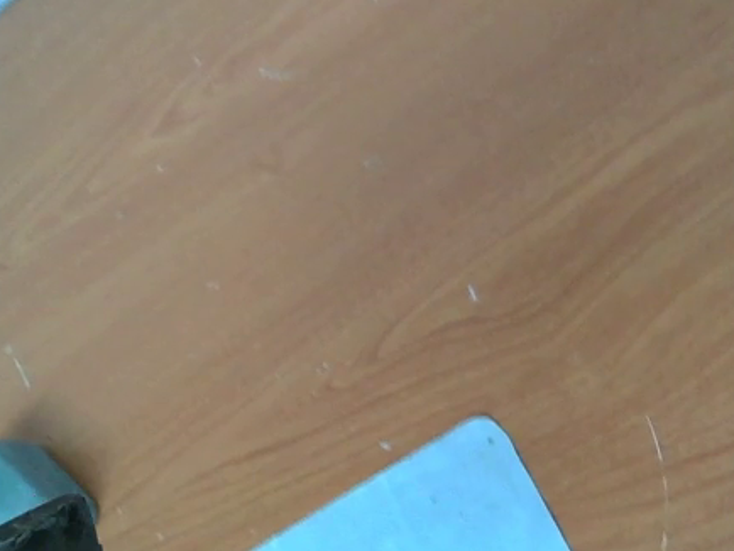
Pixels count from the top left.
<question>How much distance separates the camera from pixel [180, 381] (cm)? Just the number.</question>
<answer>33.7</answer>
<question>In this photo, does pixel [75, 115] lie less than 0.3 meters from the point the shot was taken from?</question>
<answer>no</answer>
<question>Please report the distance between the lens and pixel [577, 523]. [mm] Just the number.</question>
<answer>239</answer>
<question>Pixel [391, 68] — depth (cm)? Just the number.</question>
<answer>33.9</answer>
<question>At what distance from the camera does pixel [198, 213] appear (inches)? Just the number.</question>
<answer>14.4</answer>
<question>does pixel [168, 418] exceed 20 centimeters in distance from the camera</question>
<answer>yes</answer>
